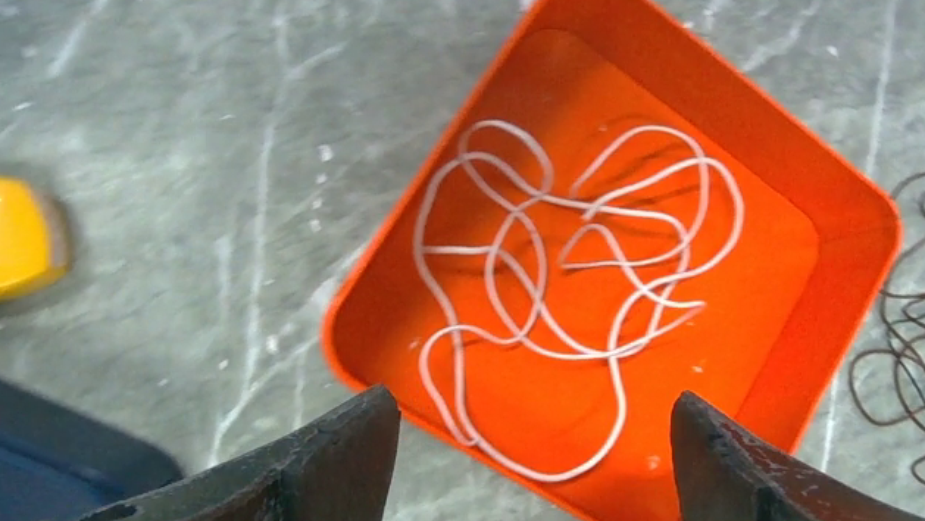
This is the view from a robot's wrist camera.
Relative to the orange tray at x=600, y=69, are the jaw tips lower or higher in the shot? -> The jaw tips are lower in the shot.
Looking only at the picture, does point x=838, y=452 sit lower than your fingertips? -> Yes.
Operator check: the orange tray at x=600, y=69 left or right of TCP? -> Hmm, right.
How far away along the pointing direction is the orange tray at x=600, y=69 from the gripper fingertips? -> Approx. 0.198 meters.
